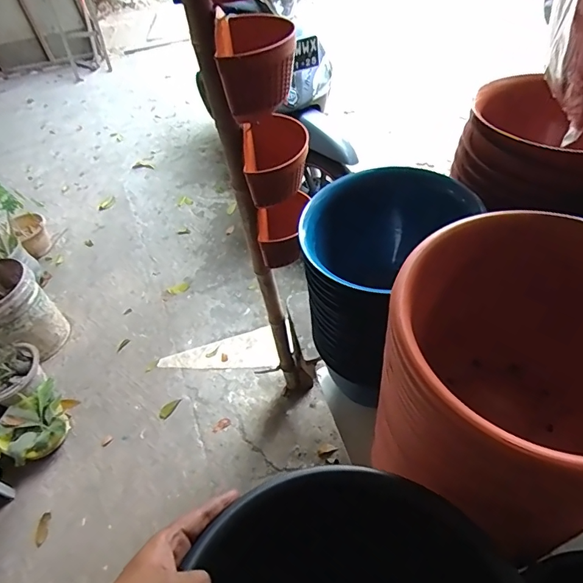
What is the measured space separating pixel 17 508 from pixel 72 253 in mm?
1172

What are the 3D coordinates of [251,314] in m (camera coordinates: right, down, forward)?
(-0.167, 0.096, 1.812)

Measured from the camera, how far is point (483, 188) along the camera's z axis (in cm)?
82.0

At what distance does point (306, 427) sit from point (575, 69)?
1230 millimetres

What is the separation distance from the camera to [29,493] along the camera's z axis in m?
1.385

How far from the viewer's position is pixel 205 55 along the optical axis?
0.699 metres

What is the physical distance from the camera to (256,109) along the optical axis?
724 mm

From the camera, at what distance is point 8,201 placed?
1.819 m

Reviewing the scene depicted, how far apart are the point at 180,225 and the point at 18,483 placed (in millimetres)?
1289

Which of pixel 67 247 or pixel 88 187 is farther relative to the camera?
pixel 88 187

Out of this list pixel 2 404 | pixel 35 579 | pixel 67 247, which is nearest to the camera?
pixel 35 579

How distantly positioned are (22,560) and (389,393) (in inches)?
52.63

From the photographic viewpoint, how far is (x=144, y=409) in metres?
1.547

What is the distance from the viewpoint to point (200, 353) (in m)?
1.692

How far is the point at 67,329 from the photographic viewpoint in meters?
1.769

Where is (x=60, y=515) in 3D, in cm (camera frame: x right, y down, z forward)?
(-71.0, 68.8, 134.0)

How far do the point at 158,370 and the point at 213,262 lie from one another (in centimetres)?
57.4

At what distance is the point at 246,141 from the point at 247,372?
0.991 m

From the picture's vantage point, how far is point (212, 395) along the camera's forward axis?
5.174 ft

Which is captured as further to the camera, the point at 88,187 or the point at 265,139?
the point at 88,187

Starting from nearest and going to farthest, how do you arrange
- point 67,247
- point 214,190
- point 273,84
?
point 273,84
point 67,247
point 214,190

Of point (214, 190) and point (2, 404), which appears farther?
point (214, 190)

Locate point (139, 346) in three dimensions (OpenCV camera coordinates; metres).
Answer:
(-0.604, 0.220, 1.733)
